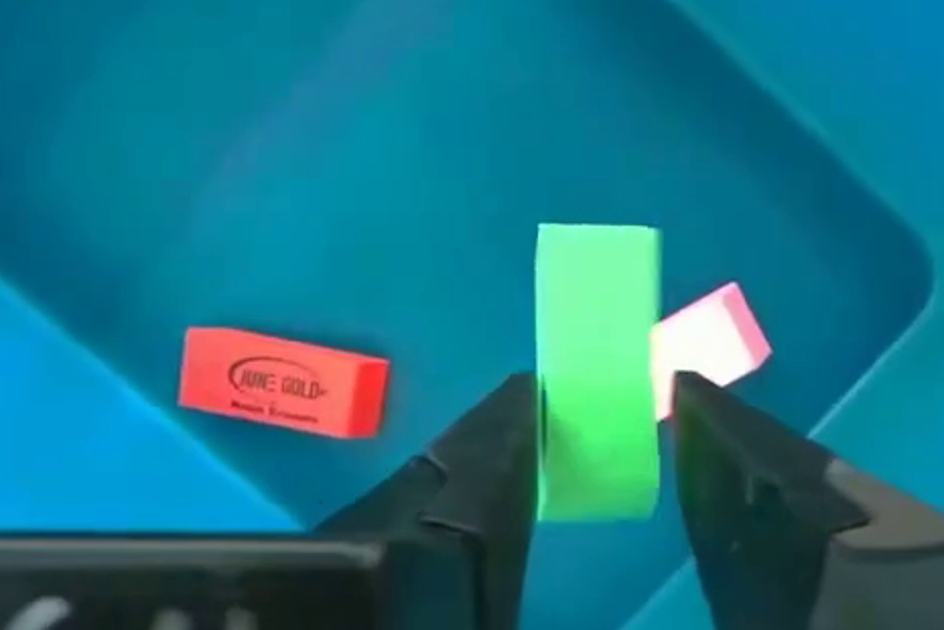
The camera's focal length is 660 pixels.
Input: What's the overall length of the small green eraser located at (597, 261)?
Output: Estimated 0.044 m.
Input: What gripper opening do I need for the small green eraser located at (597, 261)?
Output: Around 0.017 m across.
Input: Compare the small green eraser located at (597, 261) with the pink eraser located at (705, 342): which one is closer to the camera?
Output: That would be the small green eraser.
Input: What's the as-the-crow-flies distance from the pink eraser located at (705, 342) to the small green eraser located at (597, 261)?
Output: Approximately 0.070 m.
